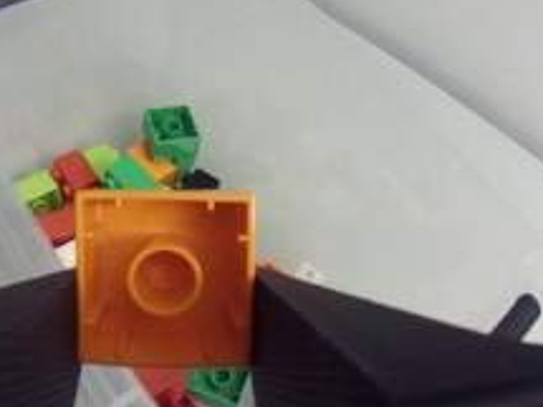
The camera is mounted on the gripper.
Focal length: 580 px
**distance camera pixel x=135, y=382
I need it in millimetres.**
165 mm.

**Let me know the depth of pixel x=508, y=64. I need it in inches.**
20.4 in.

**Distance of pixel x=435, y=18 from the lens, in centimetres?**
53.3 cm.

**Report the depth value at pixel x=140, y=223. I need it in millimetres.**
100 mm.

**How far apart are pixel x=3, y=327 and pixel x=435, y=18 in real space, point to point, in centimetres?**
54.6 cm.

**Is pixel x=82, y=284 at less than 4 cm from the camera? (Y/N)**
N.

